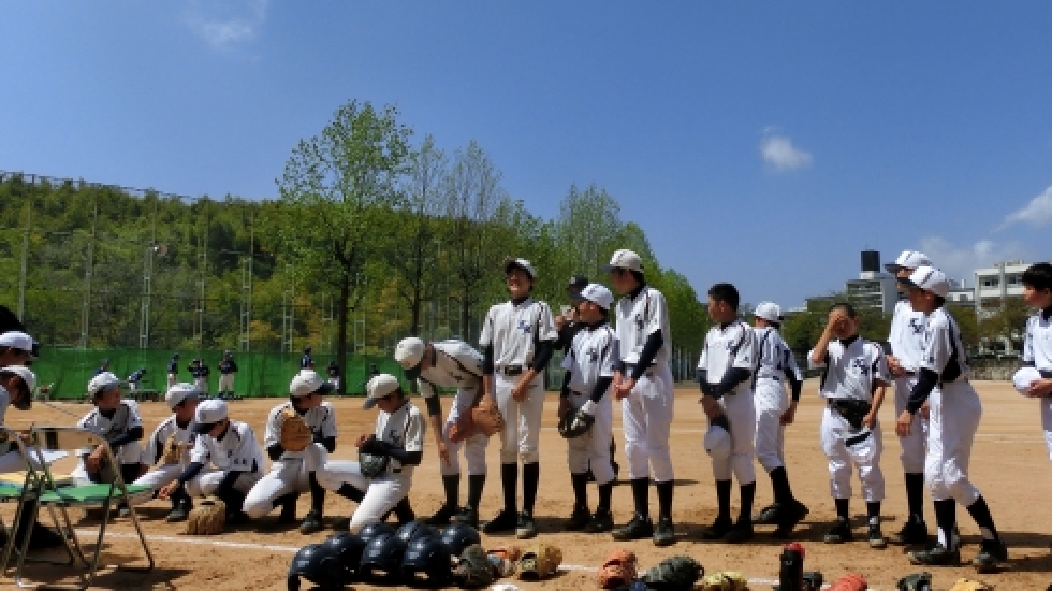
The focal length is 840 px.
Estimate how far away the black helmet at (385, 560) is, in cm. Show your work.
Endpoints: (360, 557), (403, 557)
True span ≈ 28.5 cm
Span in pixels = 403 - 360 = 43 px
Distance = focal length * true span / span in pixels = 840 * 28.5 / 43 = 556.7 cm
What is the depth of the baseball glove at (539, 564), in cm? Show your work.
Endpoints: (516, 562), (561, 562)
True span ≈ 29.7 cm
Span in pixels = 561 - 516 = 45 px
Distance = focal length * true span / span in pixels = 840 * 29.7 / 45 = 554.4 cm
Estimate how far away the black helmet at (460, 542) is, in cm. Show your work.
Endpoints: (446, 547), (476, 528)
True span ≈ 24.1 cm
Span in pixels = sqrt((476 - 446)^2 + (547 - 528)^2) = 36 px
Distance = focal length * true span / span in pixels = 840 * 24.1 / 36 = 562.3 cm
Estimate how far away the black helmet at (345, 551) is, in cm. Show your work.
Endpoints: (327, 537), (356, 572)
True span ≈ 30.8 cm
Span in pixels = sqrt((356 - 327)^2 + (572 - 537)^2) = 45 px
Distance = focal length * true span / span in pixels = 840 * 30.8 / 45 = 574.9 cm
